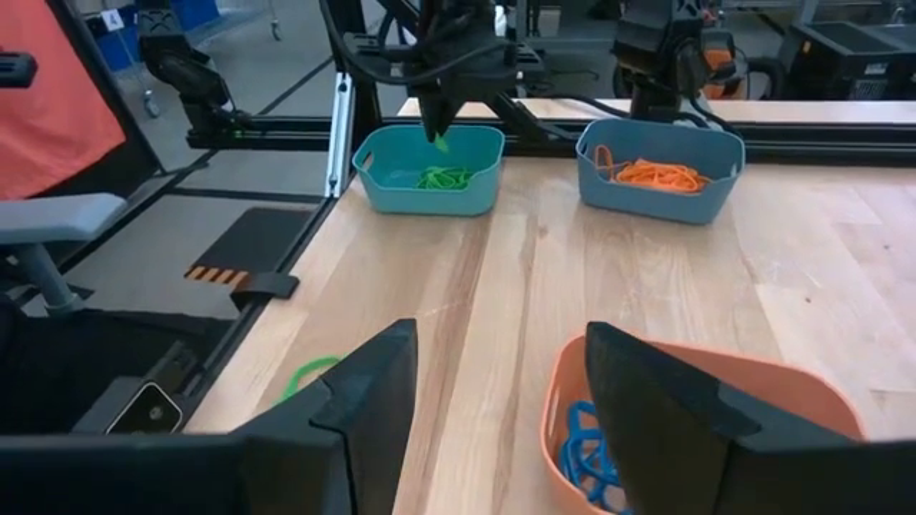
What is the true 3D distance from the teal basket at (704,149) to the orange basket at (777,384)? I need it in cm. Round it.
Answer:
29 cm
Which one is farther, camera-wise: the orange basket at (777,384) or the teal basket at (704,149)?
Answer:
the teal basket
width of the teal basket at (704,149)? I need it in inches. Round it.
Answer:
6 in
